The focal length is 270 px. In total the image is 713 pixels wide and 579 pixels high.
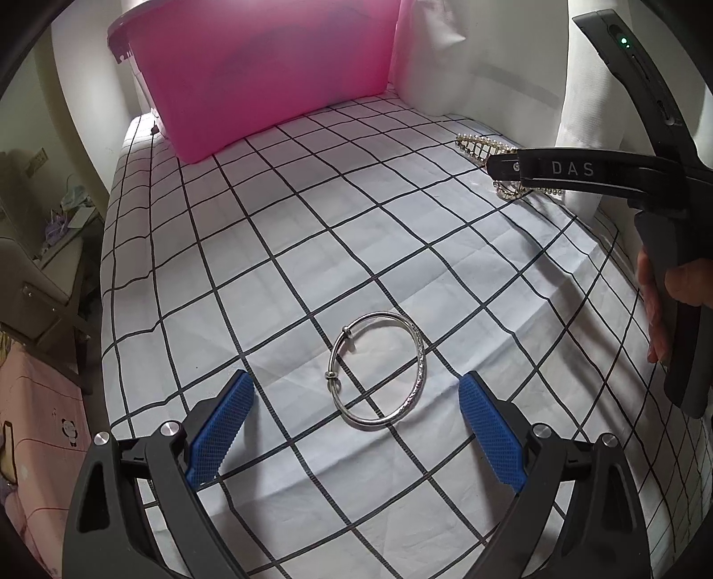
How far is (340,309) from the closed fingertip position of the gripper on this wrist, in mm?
31

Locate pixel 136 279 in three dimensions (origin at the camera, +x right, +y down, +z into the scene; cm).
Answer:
(-15.1, -1.4, 14.1)

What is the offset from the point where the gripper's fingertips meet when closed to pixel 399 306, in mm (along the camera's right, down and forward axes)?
(21, -31, 4)

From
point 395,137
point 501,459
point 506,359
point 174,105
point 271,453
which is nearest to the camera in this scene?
point 501,459

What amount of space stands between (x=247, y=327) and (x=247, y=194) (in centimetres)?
11.2

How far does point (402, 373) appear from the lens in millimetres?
117

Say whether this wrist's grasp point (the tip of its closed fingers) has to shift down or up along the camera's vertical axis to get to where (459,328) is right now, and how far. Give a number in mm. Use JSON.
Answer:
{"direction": "up", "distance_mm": 21}

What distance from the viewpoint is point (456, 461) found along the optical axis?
0.10 meters

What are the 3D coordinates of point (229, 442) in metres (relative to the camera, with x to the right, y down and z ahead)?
(-0.047, 0.052, 0.082)

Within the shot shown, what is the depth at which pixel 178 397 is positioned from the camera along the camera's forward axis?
10.6cm

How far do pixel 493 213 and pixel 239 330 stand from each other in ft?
0.60

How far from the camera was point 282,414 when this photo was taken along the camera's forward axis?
0.351 feet

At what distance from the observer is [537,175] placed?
0.323 feet

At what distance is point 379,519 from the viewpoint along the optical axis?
0.08m

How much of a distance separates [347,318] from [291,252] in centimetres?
5.3

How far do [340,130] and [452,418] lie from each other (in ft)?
0.87

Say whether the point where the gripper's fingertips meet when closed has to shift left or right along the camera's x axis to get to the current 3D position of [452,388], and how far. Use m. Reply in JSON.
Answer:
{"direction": "right", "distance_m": 0.043}

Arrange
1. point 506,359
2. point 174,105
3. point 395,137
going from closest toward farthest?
point 506,359 → point 174,105 → point 395,137

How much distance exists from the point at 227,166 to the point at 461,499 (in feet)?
0.96

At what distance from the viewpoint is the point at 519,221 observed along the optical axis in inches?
6.76

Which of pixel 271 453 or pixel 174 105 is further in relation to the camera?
pixel 174 105

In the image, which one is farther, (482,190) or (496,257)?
(482,190)

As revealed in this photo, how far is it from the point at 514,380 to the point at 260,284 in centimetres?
14.1

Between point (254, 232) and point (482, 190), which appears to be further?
point (482, 190)

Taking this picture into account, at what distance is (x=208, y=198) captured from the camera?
0.605 ft

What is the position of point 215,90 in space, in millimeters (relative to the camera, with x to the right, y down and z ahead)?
(-128, -190, 167)

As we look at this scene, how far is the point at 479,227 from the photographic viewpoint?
0.17 m
